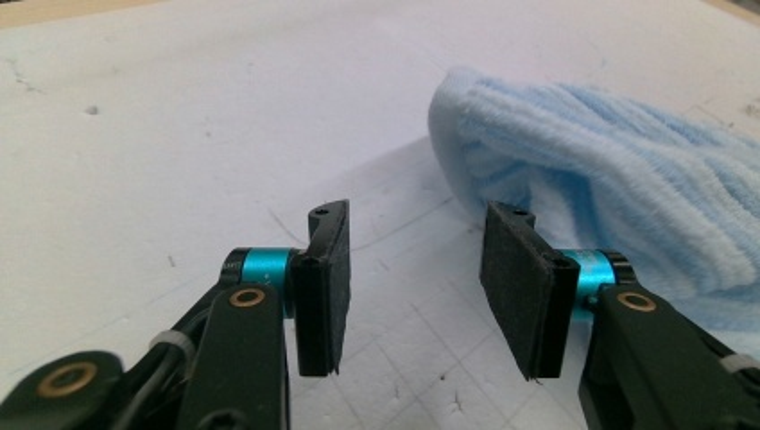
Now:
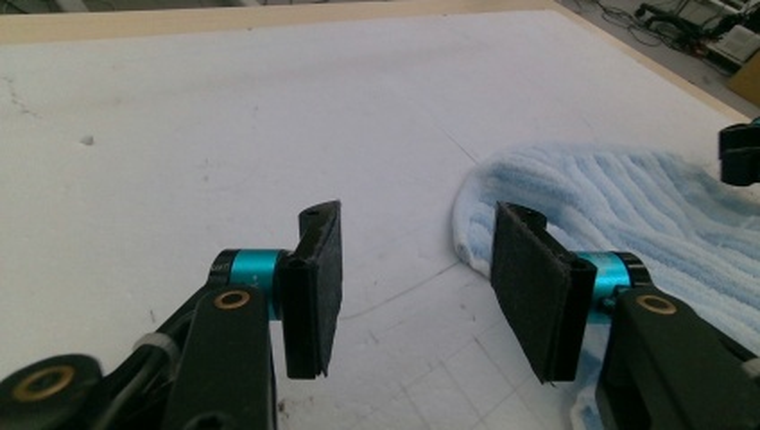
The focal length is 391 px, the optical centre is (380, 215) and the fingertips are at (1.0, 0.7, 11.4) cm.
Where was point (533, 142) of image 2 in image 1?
[534, 74]
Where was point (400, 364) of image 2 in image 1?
[411, 287]
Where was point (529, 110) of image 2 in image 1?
[531, 38]
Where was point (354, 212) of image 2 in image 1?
[355, 152]
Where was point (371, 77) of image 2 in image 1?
[365, 23]
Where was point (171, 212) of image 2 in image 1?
[178, 167]
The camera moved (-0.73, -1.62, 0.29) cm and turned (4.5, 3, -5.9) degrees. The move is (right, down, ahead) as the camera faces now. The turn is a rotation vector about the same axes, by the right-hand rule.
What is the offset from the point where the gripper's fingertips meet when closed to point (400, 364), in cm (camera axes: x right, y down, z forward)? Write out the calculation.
Same point in image 1: (411, 287)
Lens distortion: small
With the camera's turn undone = (411, 287) rotated by (-4.5, -3, 5.9) degrees = (382, 321)
Parallax in y = 321 − 364 = -43 px
Pixels from centre = 321 − 215 = 106 px
Depth = (focal length × move down − pixels from centre × move ahead) ÷ parallax = (391 × (-1.62) − 106 × 0.29) ÷ (-43) = (-633.42 − 30.74) ÷ (-43) = -664.16 ÷ (-43) = 15.4 cm
Right of the camera = (x − centre x) × depth ÷ focal length = (400 − 380) × 15.4 ÷ 391 = 0.8 cm
Down from the camera = (y − centre y) × depth ÷ focal length = (364 − 215) × 15.4 ÷ 391 = 5.9 cm
Offset = (right, down, depth) − fingertips = (0.8, 5.9, 15.4) − (1.0, 0.7, 11.4) = (-0.2, 5.2, 4.0) cm
Between the fingers? no
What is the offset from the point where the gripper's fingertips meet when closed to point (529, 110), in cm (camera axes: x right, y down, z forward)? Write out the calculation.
Same point in image 1: (531, 38)
Lens distortion: small
With the camera's turn undone = (531, 38) rotated by (-4.5, -3, 5.9) degrees = (519, 91)
Parallax in y = 91 − 110 = -19 px
Pixels from centre = 91 − 215 = -124 px
Depth = (focal length × move down − pixels from centre × move ahead) ÷ parallax = (391 × (-1.62) − (-124) × 0.29) ÷ (-19) = (-633.42 − (-35.96)) ÷ (-19) = -597.46 ÷ (-19) = 31.4 cm
Right of the camera ≈ 12.1 cm
Down from the camera ≈ -8.5 cm
Offset = (right, down, depth) − fingertips = (12.1, -8.5, 31.4) − (1.0, 0.7, 11.4) = (11.1, -9.2, 20.0) cm
Between the fingers? no
